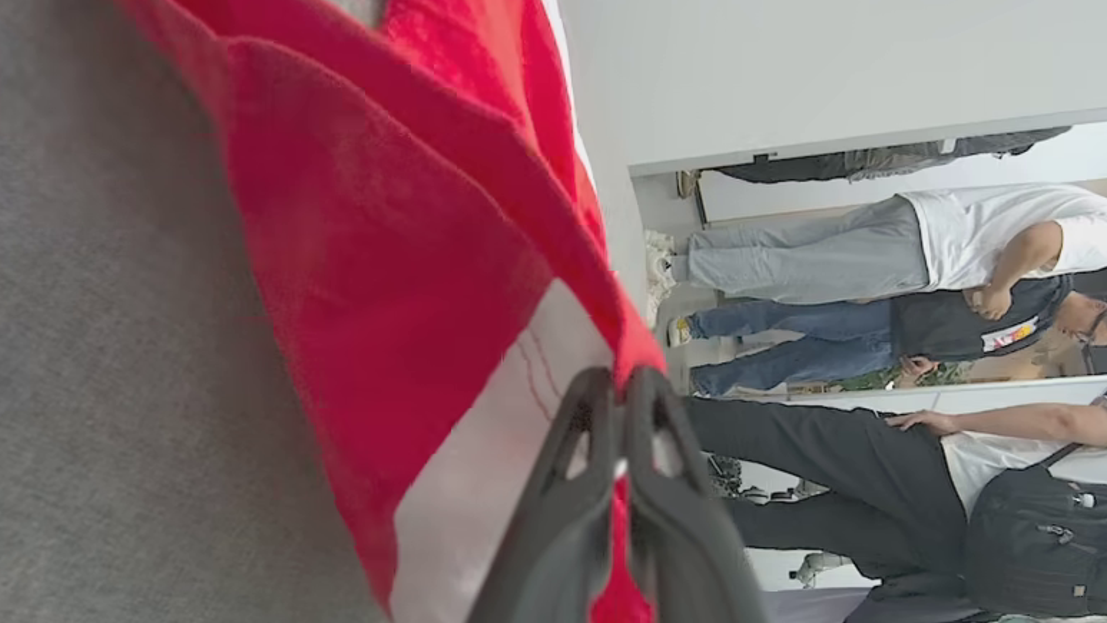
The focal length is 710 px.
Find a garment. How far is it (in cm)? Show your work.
Pixel: (890, 519)
Opposite edges: (819, 549), (831, 409)
Apparent size = sqrt((831 - 819)**2 + (549 - 409)**2) = 141 px
Real size ~ 34.4 cm
Depth = focal length * real size / apparent size = 710 * 34.4 / 141 = 173.2 cm
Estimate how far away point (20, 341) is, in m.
0.128
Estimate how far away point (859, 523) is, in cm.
163.0
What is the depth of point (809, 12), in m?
0.771
